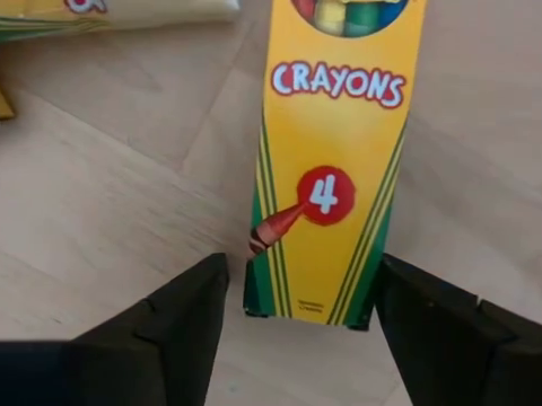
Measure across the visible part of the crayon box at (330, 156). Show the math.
True span ≈ 3.2 cm
Edge pixels: (258, 147), (398, 166)
Span in the image = √((398 − 258)² + (166 − 147)²) = 141 px
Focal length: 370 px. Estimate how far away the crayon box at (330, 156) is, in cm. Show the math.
Distance = focal length × true span ÷ span in the image = 370 × 3.2 ÷ 141 = 8.4 cm
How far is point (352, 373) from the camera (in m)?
0.112
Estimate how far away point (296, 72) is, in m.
0.081
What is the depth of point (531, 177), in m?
0.102
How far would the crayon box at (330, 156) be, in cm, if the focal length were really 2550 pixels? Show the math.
Distance = focal length × true span ÷ span in the image = 2550 × 3.2 ÷ 141 = 57.9 cm
